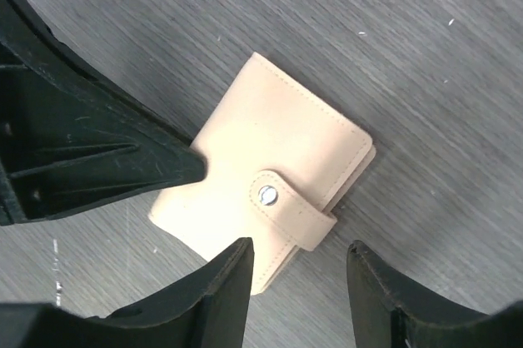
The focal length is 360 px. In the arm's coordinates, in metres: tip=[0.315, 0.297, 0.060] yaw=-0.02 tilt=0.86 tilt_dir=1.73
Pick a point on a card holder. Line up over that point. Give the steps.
Card holder: at (287, 153)
Spot straight below the gripper: (309, 239)
Offset right in the image ≈ -0.010 m
Offset up in the image ≈ 0.042 m
Image right, in the arm's axes = (cos(yaw), sin(yaw)) = (cos(-0.02), sin(-0.02)) = (1.000, -0.020)
Image up, in the arm's axes = (-sin(yaw), cos(yaw)) = (0.020, 1.000)
Move = offset right × image right + offset up × image up = -0.010 × (1.000, -0.020) + 0.042 × (0.020, 1.000) = (-0.009, 0.042) m
New position = tip + move = (0.315, 0.297) + (-0.009, 0.042) = (0.306, 0.339) m
Length of the move = √((-0.009)² + 0.042²) = 0.043 m
Already lined up (within 0.02 m)? 0.043 ≥ 0.02, so no
